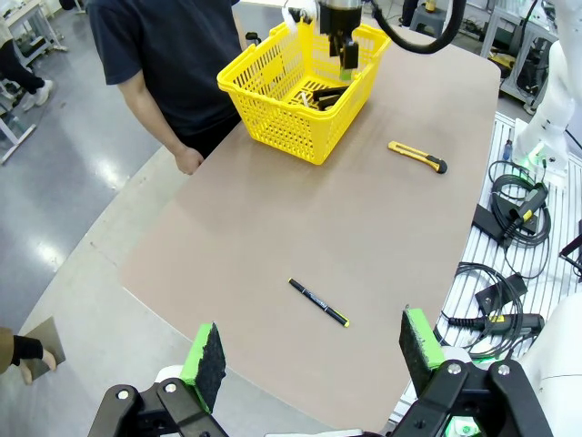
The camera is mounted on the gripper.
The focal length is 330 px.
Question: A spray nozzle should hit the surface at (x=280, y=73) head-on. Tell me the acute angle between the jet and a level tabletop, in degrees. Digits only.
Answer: 7

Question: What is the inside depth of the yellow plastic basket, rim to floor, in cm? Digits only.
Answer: 18.1

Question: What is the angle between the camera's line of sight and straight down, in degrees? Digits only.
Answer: 30

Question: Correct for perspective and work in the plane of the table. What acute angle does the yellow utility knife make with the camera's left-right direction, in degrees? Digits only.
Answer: 34

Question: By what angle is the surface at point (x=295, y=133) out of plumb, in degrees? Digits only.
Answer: 8

